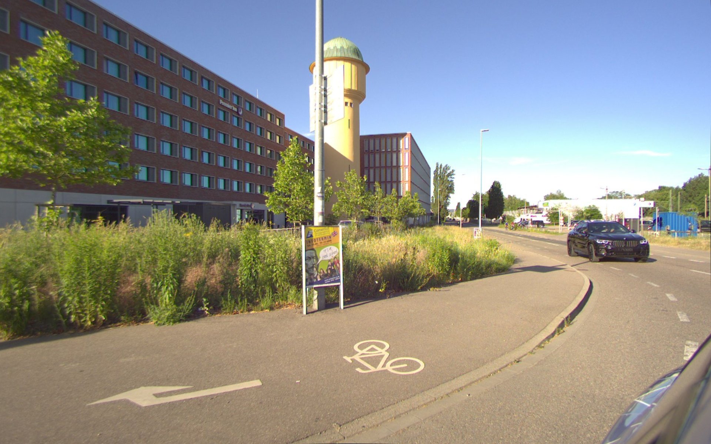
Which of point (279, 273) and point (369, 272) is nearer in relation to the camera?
point (279, 273)

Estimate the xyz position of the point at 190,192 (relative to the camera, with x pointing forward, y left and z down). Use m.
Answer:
(43.54, 19.03, -2.83)

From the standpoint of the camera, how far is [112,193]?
33.8 metres

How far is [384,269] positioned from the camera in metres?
7.18

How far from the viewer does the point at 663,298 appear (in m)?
7.30

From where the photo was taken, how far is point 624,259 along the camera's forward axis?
50.0 feet

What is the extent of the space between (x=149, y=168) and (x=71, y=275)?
38.2 metres

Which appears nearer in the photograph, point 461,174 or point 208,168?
point 208,168

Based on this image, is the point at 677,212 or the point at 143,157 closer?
the point at 677,212

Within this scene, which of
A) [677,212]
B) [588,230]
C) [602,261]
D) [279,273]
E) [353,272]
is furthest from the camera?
[677,212]

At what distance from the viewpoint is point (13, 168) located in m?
9.41

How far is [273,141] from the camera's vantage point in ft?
208

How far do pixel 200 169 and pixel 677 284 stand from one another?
4563cm

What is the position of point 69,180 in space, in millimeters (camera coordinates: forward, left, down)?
(11630, 8895, -1155)

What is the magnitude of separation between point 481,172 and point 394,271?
2346cm

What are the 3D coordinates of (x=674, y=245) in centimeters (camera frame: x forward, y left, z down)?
(2455, -2161, 175)

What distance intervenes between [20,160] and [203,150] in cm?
3873

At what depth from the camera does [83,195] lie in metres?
31.2

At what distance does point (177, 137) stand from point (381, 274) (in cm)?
4104

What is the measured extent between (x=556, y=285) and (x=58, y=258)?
29.0ft

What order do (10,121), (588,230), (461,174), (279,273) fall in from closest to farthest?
(279,273), (10,121), (588,230), (461,174)

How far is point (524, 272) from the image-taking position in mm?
10134

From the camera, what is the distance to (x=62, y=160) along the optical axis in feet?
32.0
